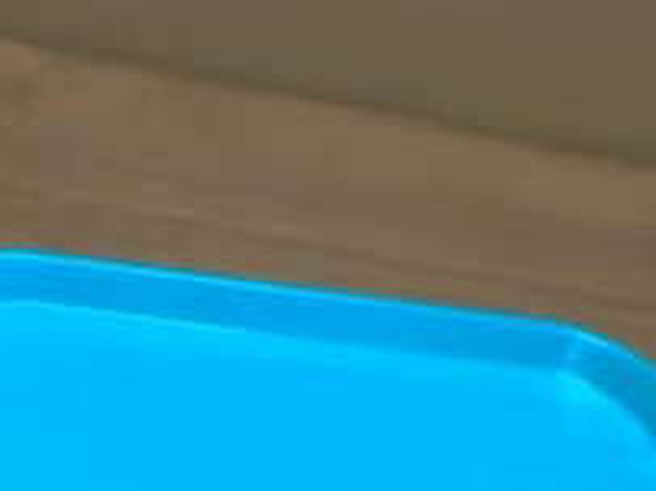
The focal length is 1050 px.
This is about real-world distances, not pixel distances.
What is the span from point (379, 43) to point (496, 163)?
93 millimetres

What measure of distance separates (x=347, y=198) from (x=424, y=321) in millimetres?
117

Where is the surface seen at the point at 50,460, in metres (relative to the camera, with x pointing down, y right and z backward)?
(0.068, -0.087, -0.323)

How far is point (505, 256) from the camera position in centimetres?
52.7

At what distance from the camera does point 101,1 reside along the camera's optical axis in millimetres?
582

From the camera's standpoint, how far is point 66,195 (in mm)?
461

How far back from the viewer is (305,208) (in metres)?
0.514

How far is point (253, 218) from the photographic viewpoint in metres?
0.491

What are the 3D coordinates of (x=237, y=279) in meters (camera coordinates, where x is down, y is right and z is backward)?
(0.014, -0.039, -0.445)

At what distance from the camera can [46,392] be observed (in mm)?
348

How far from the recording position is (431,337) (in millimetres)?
432

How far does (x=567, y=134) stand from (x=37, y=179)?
1.111 feet

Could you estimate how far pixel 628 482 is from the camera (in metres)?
0.403

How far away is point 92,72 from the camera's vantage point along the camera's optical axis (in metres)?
0.578

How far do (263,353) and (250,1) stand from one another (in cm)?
26.2

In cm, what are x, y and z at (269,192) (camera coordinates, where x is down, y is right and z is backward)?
(-2.6, -3.0, -51.6)
